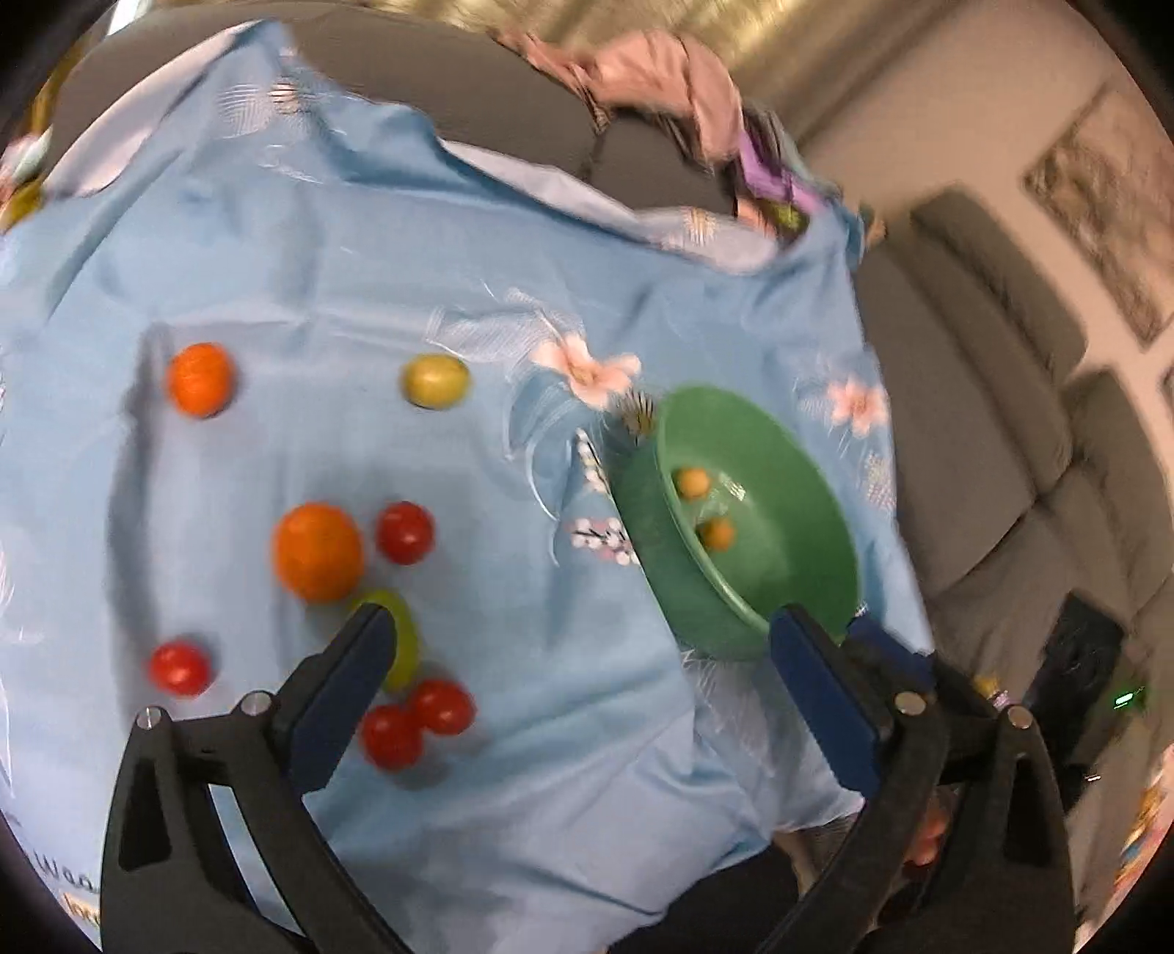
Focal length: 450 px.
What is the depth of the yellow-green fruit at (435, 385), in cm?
28.6
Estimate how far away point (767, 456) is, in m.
0.370
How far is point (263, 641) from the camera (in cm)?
16.0
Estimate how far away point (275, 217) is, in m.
0.250
